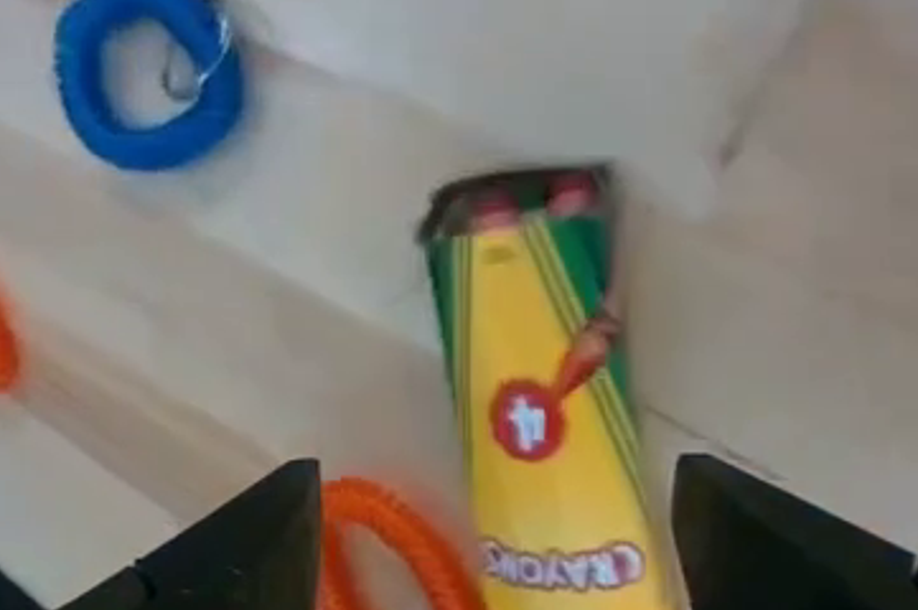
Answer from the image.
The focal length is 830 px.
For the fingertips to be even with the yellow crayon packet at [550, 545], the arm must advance 3.2 cm.
